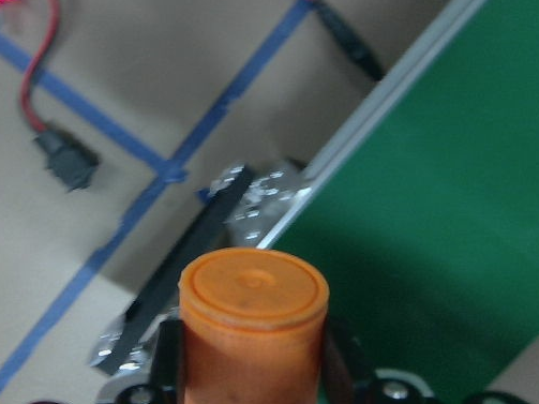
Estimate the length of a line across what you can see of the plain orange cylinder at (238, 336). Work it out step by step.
Physical span ≈ 3.9 cm
Edges: (184, 336), (322, 336)
Span in pixels = 322 - 184 = 138 px
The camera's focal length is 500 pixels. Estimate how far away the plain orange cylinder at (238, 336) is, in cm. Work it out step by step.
Depth = focal length * physical span / span in pixels = 500 * 3.9 / 138 = 14.1 cm
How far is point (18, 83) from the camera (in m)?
0.27
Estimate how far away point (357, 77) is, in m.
0.29
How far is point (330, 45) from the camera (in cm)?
28.5
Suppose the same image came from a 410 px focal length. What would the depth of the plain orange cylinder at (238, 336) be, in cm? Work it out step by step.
Depth = focal length * physical span / span in pixels = 410 * 3.9 / 138 = 11.6 cm
